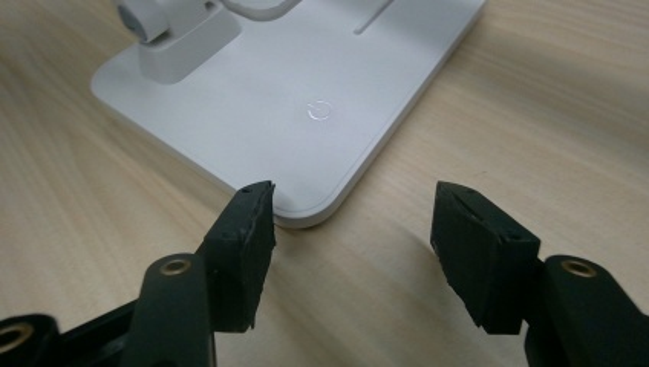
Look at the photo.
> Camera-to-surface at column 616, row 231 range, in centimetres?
10.9 cm
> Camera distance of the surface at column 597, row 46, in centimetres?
15.8 cm
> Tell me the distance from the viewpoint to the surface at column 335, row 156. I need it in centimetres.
10.8 cm
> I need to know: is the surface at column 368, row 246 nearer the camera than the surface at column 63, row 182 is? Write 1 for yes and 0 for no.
1
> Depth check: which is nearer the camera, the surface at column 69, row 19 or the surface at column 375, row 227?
The surface at column 375, row 227
